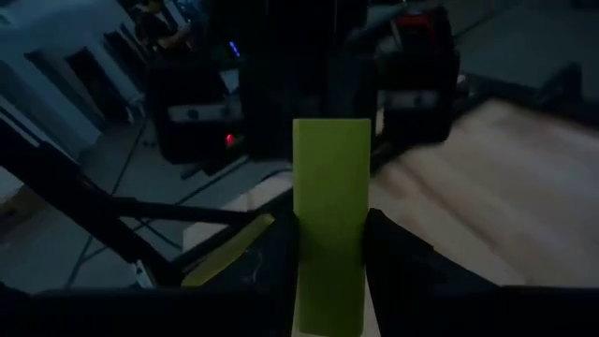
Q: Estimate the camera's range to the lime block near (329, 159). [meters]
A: 0.094 meters
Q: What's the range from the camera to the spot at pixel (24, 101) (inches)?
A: 176.7 inches
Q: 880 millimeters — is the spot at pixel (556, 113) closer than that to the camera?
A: yes
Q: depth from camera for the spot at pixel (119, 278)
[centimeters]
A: 226.4 centimeters
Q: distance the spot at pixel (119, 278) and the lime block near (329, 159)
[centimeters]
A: 269.9 centimeters
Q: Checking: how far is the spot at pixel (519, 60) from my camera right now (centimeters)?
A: 212.5 centimeters
